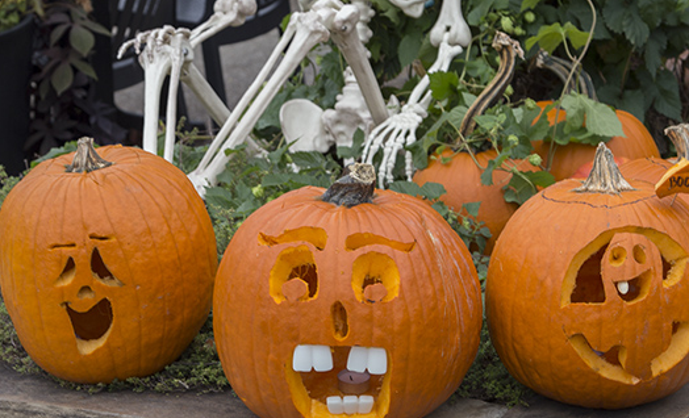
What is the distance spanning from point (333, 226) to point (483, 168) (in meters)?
0.82

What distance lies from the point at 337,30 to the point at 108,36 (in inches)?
77.6

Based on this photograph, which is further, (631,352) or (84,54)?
(84,54)

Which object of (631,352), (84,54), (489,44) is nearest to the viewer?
(631,352)

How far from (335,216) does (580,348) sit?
495 millimetres

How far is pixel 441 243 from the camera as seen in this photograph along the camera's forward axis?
1803mm

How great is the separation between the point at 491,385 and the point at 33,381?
36.2 inches

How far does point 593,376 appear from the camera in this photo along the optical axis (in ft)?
5.83

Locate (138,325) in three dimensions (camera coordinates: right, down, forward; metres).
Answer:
(-0.39, 0.22, 1.97)

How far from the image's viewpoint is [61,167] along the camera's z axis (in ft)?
6.69

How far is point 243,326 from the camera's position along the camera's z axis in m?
1.76

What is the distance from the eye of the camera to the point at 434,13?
3.12 m

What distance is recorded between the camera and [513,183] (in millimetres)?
2422

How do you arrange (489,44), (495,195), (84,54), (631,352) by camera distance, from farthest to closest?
(84,54) → (489,44) → (495,195) → (631,352)

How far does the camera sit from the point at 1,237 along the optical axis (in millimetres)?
1996

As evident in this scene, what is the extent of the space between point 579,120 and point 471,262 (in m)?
0.79

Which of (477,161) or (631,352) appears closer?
(631,352)

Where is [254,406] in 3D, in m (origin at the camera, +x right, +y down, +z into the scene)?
(-0.16, 0.35, 1.82)

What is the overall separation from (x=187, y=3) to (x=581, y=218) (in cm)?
361

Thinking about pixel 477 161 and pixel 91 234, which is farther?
pixel 477 161

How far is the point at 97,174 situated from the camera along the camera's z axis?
6.48 feet

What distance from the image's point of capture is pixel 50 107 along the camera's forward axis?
408cm

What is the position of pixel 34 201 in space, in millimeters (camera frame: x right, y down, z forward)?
(-576, -14, 1939)
